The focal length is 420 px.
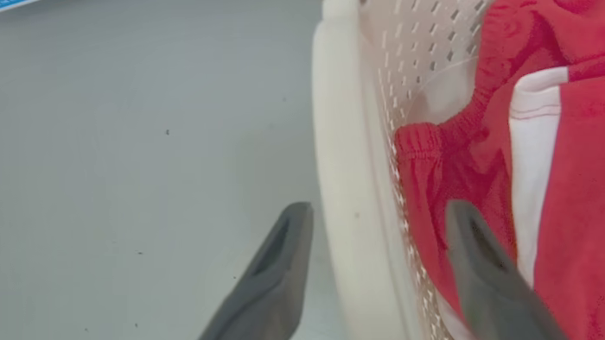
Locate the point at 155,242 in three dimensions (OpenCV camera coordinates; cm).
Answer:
(-8.1, 4.1, 25.8)

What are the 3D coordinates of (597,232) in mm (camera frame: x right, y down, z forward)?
(108, 23, 137)

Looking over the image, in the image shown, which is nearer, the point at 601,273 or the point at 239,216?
the point at 601,273

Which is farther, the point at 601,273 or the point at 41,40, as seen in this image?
the point at 41,40

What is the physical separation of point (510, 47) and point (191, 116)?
17.9 centimetres

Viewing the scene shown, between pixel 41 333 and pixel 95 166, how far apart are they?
3.86 inches

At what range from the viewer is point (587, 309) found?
140 millimetres

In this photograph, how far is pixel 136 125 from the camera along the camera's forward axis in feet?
0.885

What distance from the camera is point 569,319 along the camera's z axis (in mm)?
139

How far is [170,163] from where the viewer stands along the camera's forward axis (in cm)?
26.3

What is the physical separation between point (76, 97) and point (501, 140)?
0.799ft

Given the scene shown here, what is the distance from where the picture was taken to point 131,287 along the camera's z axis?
0.255 m

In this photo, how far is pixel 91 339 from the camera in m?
0.255

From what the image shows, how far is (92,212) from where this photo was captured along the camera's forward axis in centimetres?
26.8

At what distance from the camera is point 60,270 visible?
0.267 meters

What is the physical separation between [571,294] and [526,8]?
0.379 feet

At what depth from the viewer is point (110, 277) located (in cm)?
26.0

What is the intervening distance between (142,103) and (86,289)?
11.0cm

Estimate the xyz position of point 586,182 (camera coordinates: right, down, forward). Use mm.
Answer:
(104, 4, 139)

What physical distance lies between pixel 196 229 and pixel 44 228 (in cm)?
9.1

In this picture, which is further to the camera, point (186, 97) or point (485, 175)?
point (186, 97)
